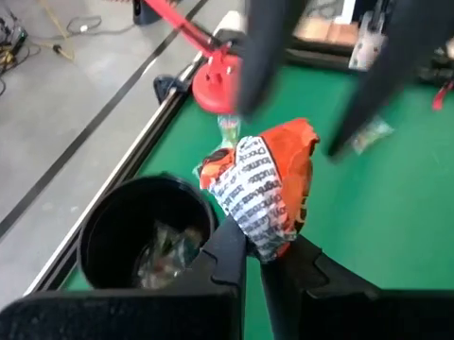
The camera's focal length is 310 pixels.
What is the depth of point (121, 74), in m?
2.126
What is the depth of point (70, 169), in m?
1.669
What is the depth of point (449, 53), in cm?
57.0
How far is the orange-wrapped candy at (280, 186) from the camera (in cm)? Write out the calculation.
Actual size ≈ 2.7 cm
Edges: (241, 138), (305, 216)
Size in pixels = √((305 − 241)² + (216 − 138)²) = 101 px
Distance from the camera = focal length × actual size / size in pixels = 310 × 2.7 / 101 = 8.3 cm
